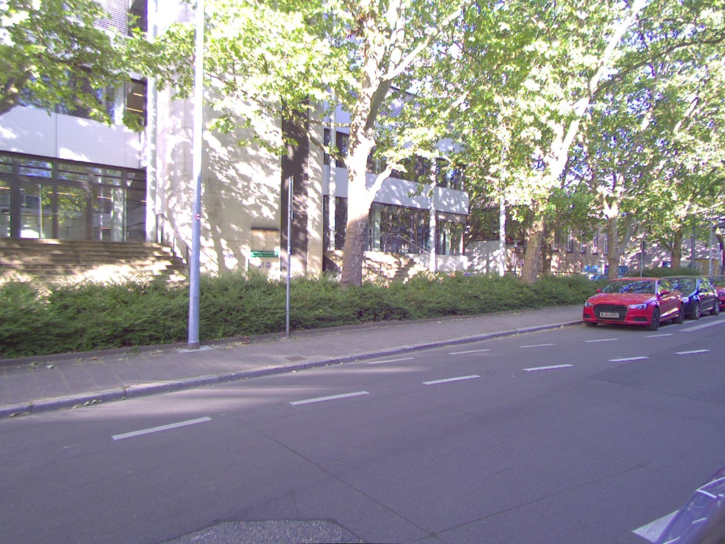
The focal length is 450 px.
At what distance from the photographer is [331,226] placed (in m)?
21.4

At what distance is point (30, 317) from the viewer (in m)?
6.81

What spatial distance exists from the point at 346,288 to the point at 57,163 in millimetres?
14169

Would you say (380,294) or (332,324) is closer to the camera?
(332,324)

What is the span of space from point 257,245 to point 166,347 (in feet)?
33.8

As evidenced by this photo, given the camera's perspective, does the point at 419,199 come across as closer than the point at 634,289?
No

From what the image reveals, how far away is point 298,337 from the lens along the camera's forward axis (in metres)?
9.20

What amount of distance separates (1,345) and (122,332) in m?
1.60

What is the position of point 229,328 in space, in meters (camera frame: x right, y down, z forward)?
(-2.58, 1.06, 8.68)

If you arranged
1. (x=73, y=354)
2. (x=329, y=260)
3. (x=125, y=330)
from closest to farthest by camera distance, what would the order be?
(x=73, y=354) < (x=125, y=330) < (x=329, y=260)

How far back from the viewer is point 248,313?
9116 mm

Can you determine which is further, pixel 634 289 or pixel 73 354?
pixel 634 289

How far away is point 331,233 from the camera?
2139cm

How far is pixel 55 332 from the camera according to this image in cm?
688

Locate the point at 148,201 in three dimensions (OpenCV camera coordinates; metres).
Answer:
(-7.68, -2.43, 15.93)

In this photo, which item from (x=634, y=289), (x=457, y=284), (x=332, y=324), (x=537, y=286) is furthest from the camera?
(x=537, y=286)

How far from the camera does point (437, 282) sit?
1409 centimetres

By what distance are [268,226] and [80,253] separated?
6627 millimetres

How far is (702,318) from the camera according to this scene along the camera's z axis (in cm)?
1507

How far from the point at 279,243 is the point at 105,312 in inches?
430

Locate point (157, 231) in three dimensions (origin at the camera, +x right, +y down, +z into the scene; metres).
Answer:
(-7.86, -1.48, 16.95)

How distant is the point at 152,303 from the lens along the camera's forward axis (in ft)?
27.1

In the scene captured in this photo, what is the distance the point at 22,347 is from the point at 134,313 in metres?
1.63
